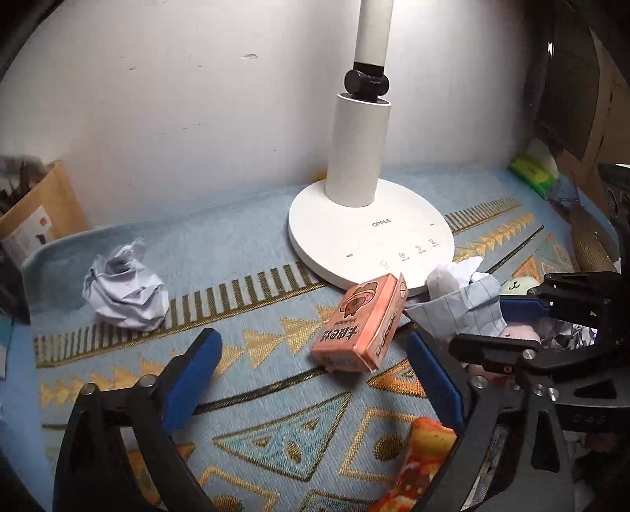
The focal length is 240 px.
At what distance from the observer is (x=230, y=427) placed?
0.348ft

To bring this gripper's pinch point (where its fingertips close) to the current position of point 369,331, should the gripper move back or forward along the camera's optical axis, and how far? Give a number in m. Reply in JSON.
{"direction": "back", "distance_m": 0.019}

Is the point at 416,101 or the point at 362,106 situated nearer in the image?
the point at 362,106

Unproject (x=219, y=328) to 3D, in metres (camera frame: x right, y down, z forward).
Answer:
(-0.061, 0.044, 0.148)

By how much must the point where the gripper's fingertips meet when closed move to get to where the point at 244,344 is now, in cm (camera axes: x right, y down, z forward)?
(-4.3, 1.7, 1.2)

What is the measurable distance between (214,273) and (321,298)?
8.5 centimetres

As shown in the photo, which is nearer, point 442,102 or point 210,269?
point 210,269

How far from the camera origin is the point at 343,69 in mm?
180

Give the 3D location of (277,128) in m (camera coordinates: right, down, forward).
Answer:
(-0.033, -0.129, 0.206)

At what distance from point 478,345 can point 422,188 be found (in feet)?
0.781

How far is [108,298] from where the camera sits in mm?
110

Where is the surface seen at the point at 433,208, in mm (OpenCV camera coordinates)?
(126, -56, 225)

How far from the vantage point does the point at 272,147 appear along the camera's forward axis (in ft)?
0.715

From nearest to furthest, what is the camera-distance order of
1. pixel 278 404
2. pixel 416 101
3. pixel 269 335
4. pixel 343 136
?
pixel 278 404
pixel 269 335
pixel 343 136
pixel 416 101

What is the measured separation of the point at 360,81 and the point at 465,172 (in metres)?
0.305

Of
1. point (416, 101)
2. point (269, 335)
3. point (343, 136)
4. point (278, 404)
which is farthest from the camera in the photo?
point (416, 101)

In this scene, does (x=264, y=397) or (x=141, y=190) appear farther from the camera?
(x=141, y=190)

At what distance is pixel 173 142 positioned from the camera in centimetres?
16.9

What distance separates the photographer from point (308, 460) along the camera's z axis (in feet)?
0.318

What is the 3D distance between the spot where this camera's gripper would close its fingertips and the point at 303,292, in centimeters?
4.4

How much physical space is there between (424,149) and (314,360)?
314 mm

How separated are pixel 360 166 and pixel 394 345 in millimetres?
141

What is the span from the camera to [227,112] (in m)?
0.174

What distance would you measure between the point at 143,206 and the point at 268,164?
13.5 cm

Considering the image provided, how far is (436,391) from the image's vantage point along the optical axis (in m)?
0.078

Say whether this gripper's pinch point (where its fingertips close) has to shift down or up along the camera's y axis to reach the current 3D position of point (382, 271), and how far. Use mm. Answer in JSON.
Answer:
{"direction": "up", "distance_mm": 28}

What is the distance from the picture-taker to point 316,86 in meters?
0.187
